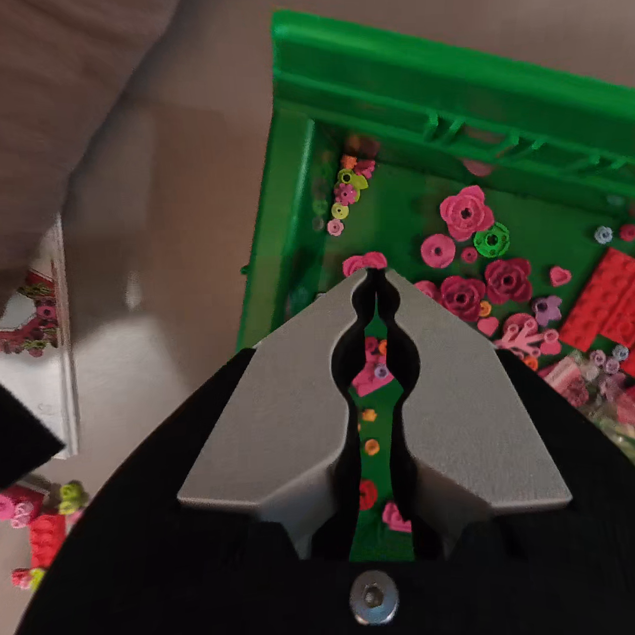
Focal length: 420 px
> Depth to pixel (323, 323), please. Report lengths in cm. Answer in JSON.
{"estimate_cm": 10.6}
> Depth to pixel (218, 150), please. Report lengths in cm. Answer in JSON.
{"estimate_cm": 19.8}
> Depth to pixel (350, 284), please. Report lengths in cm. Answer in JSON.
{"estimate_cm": 11.9}
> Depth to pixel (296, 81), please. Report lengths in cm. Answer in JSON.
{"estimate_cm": 11.2}
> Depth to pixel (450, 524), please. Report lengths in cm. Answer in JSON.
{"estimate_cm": 6.9}
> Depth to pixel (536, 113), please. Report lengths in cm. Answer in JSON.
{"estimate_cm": 9.3}
